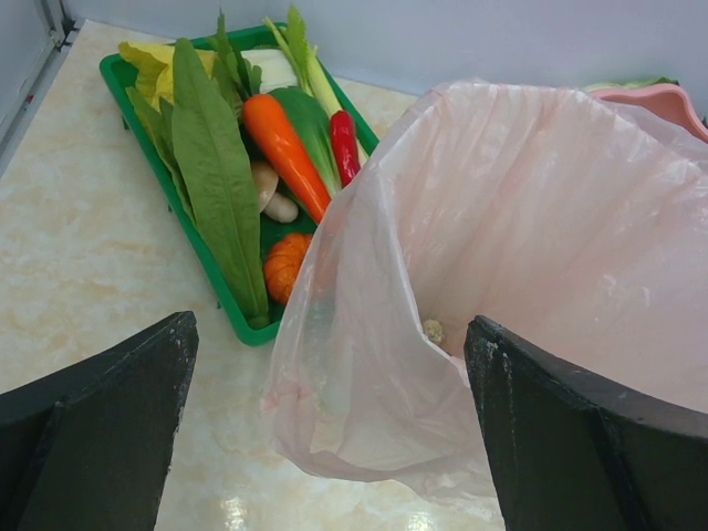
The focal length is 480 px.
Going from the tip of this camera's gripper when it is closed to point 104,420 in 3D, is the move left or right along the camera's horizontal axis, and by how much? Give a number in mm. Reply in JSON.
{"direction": "left", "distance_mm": 39}

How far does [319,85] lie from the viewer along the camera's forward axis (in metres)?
0.545

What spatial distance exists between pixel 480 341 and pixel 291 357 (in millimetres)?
204

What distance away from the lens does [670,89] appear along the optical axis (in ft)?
1.920

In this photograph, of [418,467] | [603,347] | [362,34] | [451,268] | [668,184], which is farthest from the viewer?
[362,34]

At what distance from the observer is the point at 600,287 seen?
0.335 metres

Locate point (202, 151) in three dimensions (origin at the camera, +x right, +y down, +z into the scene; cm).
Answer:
(-13.6, -10.3, 42.1)

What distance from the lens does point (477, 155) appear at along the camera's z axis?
313 millimetres

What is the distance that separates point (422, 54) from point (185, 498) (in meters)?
0.605

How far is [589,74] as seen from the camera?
684 mm

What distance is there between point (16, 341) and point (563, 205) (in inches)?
18.39

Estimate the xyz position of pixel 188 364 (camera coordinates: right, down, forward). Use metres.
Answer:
(-0.050, 0.030, 0.140)

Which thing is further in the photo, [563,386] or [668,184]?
[668,184]

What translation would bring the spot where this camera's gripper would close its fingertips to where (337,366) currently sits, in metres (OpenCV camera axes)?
(-0.002, 0.046, 0.161)

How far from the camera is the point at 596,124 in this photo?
30.3 centimetres

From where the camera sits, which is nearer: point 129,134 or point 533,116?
point 533,116

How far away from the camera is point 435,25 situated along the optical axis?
0.626 m

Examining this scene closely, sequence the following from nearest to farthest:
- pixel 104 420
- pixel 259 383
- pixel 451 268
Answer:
1. pixel 104 420
2. pixel 451 268
3. pixel 259 383

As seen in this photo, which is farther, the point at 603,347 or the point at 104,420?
the point at 603,347

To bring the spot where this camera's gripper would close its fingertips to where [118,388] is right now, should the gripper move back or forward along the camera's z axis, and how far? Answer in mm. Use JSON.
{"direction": "back", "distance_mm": 55}

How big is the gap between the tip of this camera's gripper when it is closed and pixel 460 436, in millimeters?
92

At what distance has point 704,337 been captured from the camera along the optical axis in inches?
10.76

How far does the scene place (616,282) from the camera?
1.063 feet

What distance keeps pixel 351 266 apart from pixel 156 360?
0.514 feet

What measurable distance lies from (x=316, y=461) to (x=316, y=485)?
7.32 inches

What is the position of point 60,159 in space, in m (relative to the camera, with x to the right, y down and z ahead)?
(-0.323, -0.116, 0.502)

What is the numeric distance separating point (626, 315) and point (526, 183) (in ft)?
0.358
